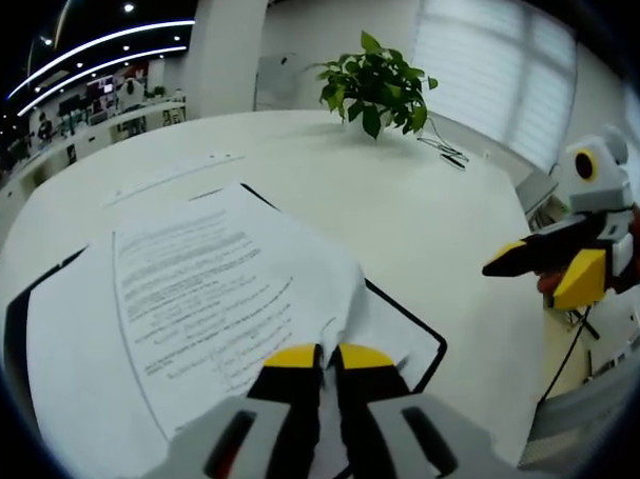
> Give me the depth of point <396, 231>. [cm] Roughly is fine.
27 centimeters.
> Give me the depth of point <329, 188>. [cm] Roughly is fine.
33 centimeters.
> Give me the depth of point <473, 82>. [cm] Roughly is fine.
129 centimeters.
